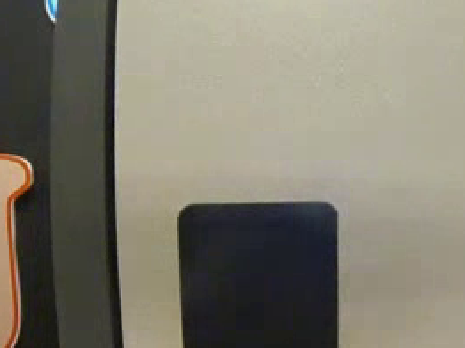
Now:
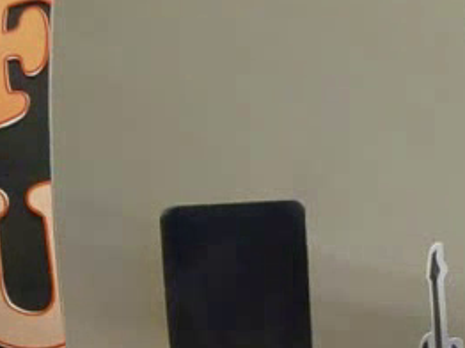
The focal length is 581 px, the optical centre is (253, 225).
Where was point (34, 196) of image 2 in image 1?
out of view
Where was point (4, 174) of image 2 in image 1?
out of view
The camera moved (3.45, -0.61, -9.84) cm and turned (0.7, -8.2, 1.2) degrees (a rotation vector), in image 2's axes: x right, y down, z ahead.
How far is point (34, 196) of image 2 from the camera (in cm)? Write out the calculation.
Same point in image 1: out of view, so can't triangulate
Depth by eye ≈ 84.2 cm
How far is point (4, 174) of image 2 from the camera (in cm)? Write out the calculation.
Same point in image 1: out of view, so can't triangulate
Depth by eye ≈ 85.2 cm
